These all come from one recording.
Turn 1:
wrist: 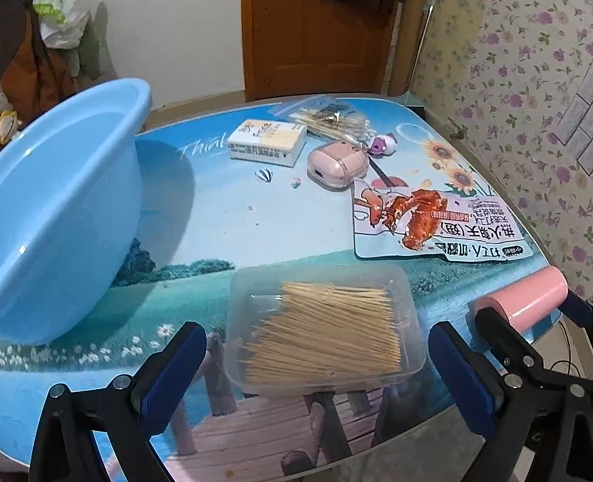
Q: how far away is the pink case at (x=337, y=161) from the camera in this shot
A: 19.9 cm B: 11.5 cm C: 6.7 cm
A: A
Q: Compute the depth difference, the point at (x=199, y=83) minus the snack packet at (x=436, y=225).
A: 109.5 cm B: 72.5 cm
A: A
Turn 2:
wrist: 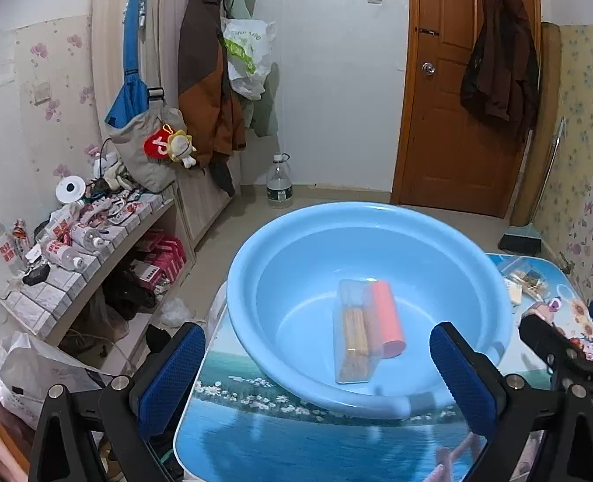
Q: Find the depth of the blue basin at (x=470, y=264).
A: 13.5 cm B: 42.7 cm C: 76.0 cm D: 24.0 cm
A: D
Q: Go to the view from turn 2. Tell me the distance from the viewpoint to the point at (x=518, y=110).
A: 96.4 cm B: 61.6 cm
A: A
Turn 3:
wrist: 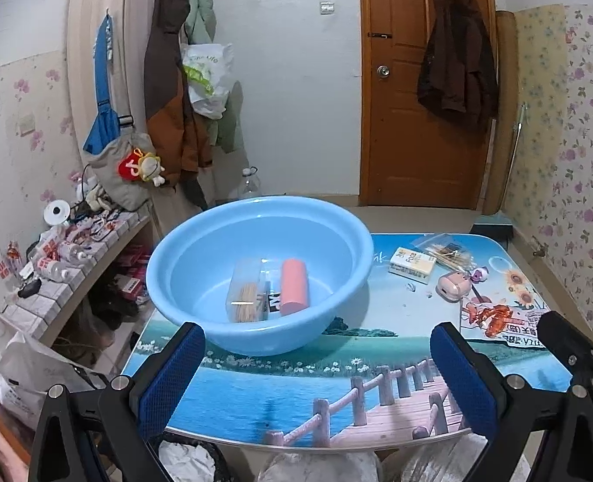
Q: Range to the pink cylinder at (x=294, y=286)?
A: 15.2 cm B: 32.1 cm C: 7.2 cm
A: B
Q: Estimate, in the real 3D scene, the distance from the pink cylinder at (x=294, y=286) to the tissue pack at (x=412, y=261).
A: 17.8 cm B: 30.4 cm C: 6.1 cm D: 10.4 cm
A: A
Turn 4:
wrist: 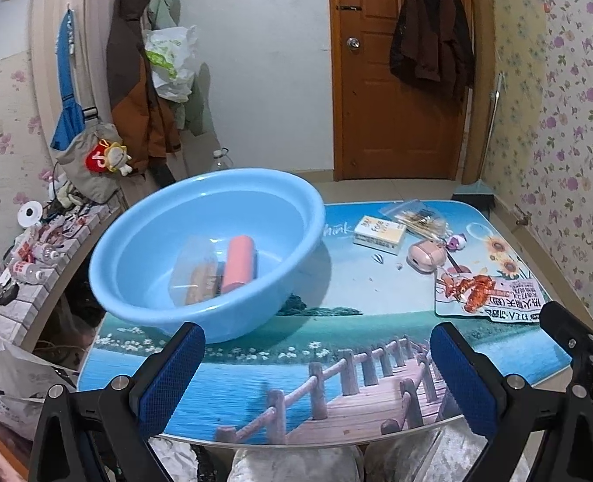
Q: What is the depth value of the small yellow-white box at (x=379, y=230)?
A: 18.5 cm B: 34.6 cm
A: B
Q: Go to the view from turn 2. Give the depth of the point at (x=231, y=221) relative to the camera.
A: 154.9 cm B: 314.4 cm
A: A
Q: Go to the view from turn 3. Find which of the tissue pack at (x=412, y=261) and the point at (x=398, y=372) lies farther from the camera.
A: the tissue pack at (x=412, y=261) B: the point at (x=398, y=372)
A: A
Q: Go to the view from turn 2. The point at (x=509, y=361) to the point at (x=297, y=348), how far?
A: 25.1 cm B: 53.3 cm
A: A
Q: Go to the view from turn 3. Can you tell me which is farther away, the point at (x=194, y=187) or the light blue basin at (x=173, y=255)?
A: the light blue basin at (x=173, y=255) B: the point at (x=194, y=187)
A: B
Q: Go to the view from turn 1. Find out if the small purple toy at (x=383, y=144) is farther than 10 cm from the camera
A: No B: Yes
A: B
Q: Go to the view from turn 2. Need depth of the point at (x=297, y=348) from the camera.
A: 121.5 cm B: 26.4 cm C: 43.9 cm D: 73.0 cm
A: B
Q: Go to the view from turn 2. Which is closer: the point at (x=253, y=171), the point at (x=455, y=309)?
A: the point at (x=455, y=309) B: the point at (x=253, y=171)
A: A
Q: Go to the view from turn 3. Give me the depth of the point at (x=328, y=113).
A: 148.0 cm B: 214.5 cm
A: A
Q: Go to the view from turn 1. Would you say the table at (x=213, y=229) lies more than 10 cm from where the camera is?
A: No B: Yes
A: B
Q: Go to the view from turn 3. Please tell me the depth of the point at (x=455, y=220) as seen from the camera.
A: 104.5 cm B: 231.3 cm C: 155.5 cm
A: C
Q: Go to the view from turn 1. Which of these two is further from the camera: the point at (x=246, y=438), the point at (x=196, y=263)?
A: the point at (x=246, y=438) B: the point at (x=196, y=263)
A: B
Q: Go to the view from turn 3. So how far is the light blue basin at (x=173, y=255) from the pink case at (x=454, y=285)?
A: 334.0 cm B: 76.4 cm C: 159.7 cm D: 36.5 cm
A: D
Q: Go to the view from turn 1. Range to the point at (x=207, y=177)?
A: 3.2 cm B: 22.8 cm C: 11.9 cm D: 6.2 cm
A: B
